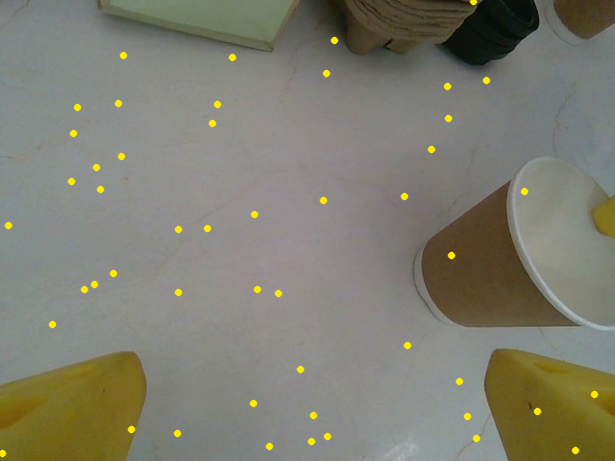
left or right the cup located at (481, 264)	right
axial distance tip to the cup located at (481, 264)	9 centimetres
